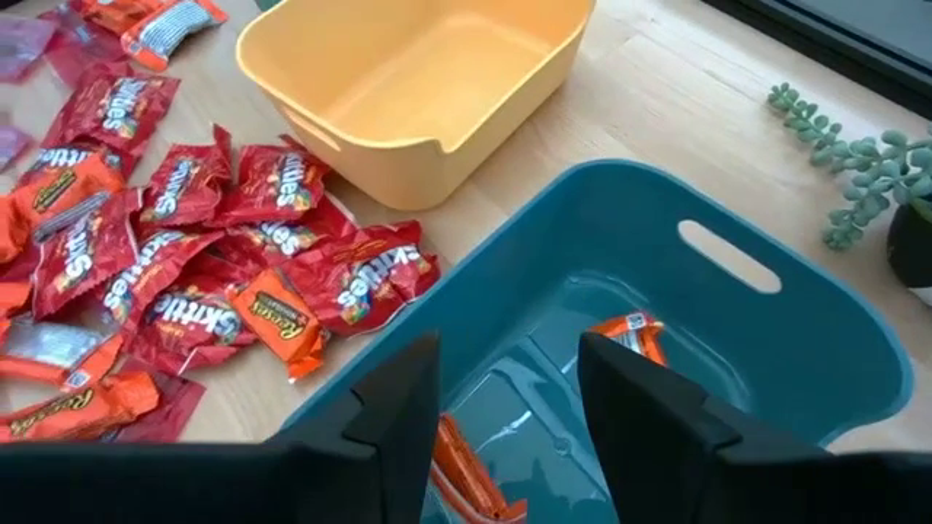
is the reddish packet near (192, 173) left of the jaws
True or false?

True

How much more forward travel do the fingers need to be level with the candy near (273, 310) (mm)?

130 millimeters.

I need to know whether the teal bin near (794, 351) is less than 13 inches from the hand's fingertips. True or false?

True

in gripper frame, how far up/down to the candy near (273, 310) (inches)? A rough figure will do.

Move the gripper 2 inches down.

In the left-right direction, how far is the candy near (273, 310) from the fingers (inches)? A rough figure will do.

That's 5 inches left.

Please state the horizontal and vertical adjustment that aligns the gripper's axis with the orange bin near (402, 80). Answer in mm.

Shift 60 millimeters left and 61 millimeters up.

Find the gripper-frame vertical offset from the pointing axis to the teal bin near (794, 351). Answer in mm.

It's 48 millimeters down in the gripper's frame.

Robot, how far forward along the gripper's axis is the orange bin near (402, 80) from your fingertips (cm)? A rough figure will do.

That'd be 28 centimeters.

